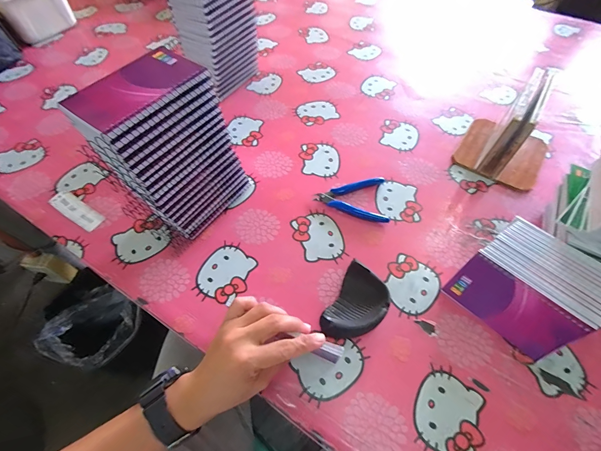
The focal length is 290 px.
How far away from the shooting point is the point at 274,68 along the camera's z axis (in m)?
0.678

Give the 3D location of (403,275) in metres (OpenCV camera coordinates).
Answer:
(0.145, 0.070, 0.412)

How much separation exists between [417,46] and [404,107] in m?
0.284

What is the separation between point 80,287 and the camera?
97.5 centimetres

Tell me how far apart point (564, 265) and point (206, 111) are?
1.506ft

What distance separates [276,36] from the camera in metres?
0.760

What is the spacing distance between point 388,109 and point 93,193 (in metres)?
0.565

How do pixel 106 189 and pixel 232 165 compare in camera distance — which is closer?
pixel 232 165

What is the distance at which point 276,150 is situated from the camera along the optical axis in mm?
543

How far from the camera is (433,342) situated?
0.365m

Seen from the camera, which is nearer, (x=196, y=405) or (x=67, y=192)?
(x=196, y=405)

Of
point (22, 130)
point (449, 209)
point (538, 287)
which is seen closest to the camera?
point (538, 287)

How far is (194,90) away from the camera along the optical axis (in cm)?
32.5

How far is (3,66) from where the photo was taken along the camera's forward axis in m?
0.677

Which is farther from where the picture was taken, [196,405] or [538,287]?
[538,287]

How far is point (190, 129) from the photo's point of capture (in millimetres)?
345

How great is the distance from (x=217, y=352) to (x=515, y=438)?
0.331 m

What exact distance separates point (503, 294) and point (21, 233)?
1.102m

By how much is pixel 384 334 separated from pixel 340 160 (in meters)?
0.303

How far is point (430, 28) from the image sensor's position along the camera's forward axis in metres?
0.846

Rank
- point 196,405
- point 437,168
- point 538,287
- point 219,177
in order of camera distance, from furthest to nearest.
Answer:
point 437,168
point 219,177
point 538,287
point 196,405

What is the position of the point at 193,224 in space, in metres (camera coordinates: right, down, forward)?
(-0.154, -0.001, 0.426)

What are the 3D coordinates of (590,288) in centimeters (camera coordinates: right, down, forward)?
(32.5, 7.1, 32.4)
